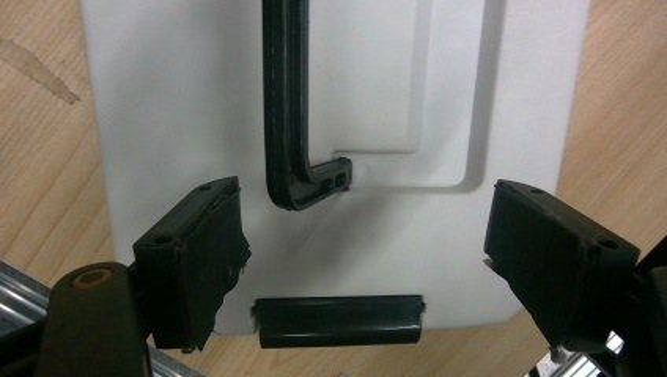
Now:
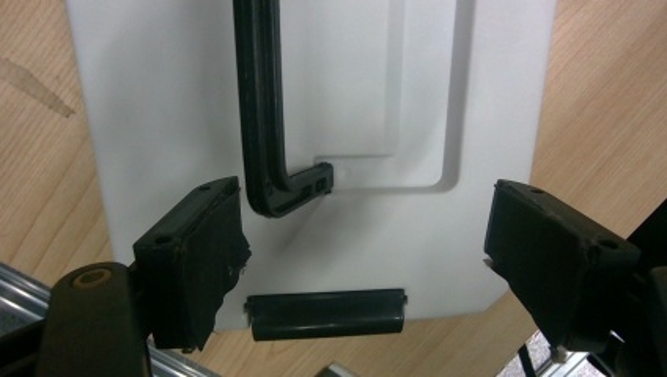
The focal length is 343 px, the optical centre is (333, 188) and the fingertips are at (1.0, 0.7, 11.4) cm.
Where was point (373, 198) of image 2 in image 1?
[393, 197]
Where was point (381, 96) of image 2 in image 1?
[406, 89]
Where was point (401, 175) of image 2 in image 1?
[423, 173]
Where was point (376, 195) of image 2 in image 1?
[396, 194]
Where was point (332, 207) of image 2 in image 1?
[349, 205]
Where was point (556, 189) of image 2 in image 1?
[579, 194]
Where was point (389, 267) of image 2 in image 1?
[408, 272]
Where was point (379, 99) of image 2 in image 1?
[404, 92]
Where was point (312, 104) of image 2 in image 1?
[333, 93]
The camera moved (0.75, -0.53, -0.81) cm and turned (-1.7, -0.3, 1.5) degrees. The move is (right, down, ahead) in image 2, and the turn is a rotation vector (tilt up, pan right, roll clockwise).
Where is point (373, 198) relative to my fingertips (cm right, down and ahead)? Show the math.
In image 1: (393, 197)
Lens distortion: small
Corrected for the turn = (393, 197) rotated by (1.7, 0.3, -1.5) degrees = (395, 185)
Parallax in x = 395 - 373 = 22 px
Pixels from centre = 395 - 333 = 62 px
Depth = (focal length * move right - pixels from centre * move ahead) / parallax = (343 * 0.75 - 62 * (-0.81)) / 22 = (257.25 - (-50.22)) / 22 = 307.47 / 22 = 14.0 cm
Right of the camera = (x - centre x) * depth / focal length = (373 - 333) * 14.0 / 343 = 1.6 cm
Down from the camera = (y - centre y) * depth / focal length = (198 - 188) * 14.0 / 343 = 0.4 cm
Offset = (right, down, depth) - fingertips = (1.6, 0.4, 14.0) - (1.0, 0.7, 11.4) = (0.6, -0.3, 2.6) cm
Between the fingers? no
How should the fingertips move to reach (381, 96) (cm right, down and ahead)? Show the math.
In image 1: (406, 89)
Lens distortion: small
Corrected for the turn = (406, 89) rotated by (1.7, 0.3, -1.5) degrees = (406, 76)
Parallax in x = 406 - 381 = 25 px
Pixels from centre = 406 - 333 = 73 px
Depth = (focal length * move right - pixels from centre * move ahead) / parallax = (343 * 0.75 - 73 * (-0.81)) / 25 = (257.25 - (-59.13)) / 25 = 316.38 / 25 = 12.7 cm
Right of the camera = (x - centre x) * depth / focal length = (381 - 333) * 12.7 / 343 = 1.8 cm
Down from the camera = (y - centre y) * depth / focal length = (96 - 188) * 12.7 / 343 = -3.4 cm
Offset = (right, down, depth) - fingertips = (1.8, -3.4, 12.7) - (1.0, 0.7, 11.4) = (0.8, -4.1, 1.3) cm
Between the fingers? no
